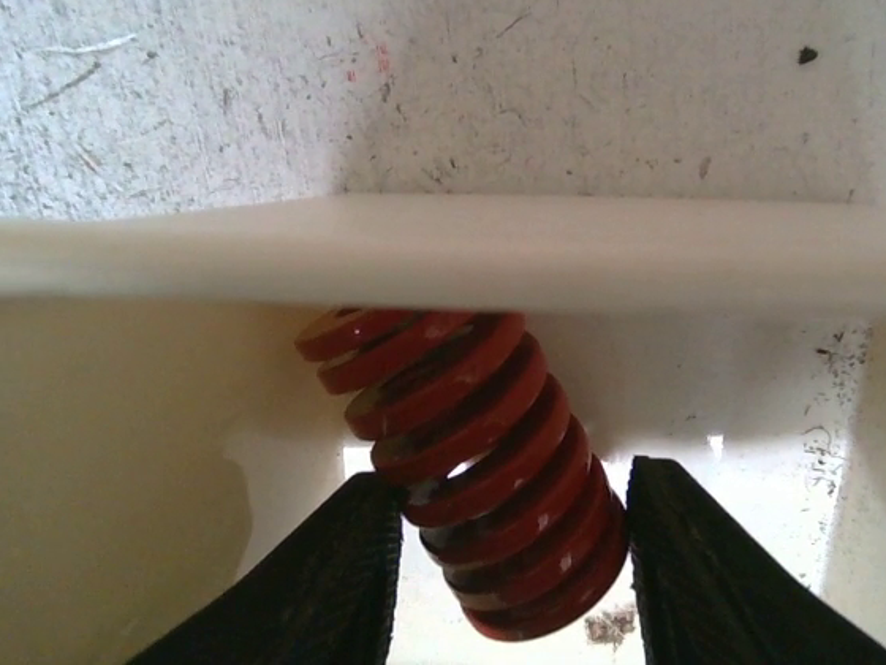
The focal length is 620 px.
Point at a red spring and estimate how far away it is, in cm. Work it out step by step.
Position in the image: (524, 531)
Edge pixels: (396, 310), (586, 610)
Span in the image = √((586 - 396)² + (610 - 310)²) = 355 px
Actual span ≈ 5.1 cm
Depth = focal length × actual span / span in the image = 620 × 5.1 / 355 = 8.9 cm
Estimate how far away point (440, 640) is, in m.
0.123
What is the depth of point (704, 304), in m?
0.104
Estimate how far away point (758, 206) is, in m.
0.099
